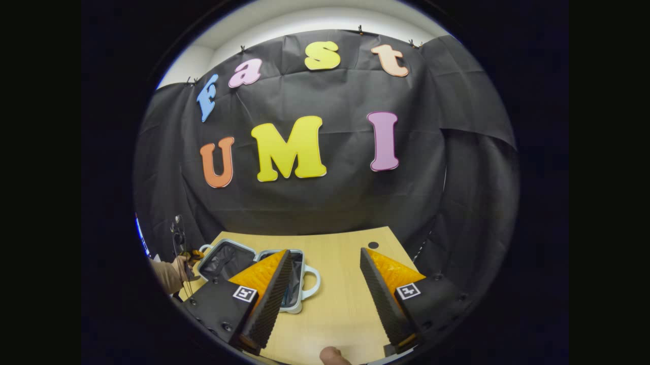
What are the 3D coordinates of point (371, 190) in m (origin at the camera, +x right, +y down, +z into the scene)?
(0.252, -0.044, 0.821)

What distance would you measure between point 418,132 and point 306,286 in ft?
3.29

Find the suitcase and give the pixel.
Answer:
[223, 256]

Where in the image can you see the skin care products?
(285,296)

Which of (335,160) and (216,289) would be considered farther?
(335,160)

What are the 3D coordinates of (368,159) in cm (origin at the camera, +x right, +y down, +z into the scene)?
(22.0, -20.7, 75.0)

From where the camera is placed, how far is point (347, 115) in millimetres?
680

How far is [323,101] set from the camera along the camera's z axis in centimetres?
65.8

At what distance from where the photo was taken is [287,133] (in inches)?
28.25

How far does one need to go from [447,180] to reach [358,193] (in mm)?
619

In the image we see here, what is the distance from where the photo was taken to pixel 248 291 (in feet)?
0.24

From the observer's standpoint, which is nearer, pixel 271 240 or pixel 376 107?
pixel 376 107

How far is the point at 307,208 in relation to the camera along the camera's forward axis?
845 mm

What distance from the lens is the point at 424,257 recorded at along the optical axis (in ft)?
3.49

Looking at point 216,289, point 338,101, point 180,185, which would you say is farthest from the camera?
point 180,185

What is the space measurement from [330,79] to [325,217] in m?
0.81

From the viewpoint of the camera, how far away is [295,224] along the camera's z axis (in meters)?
0.89

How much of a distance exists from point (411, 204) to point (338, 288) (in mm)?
659

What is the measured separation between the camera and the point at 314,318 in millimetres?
420

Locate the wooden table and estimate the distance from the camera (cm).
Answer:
(340, 303), 47.9 cm
